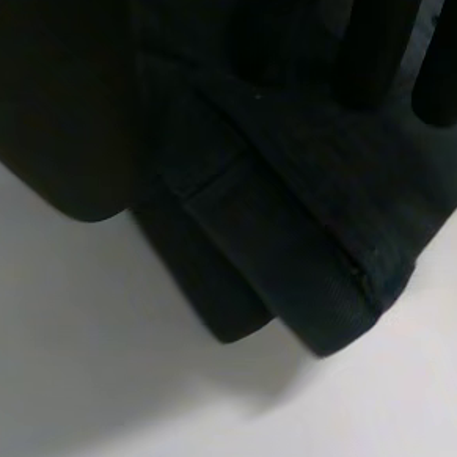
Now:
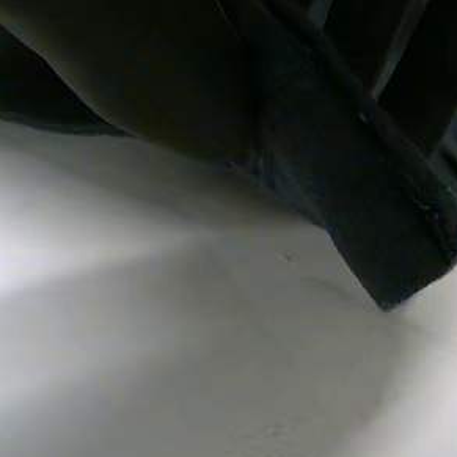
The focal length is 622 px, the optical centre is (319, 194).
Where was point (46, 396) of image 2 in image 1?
out of view
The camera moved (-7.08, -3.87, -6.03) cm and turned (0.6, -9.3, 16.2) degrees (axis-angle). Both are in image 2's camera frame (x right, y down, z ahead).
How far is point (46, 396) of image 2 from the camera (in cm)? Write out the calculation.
Same point in image 1: out of view, so can't triangulate
Depth ≈ 12.9 cm
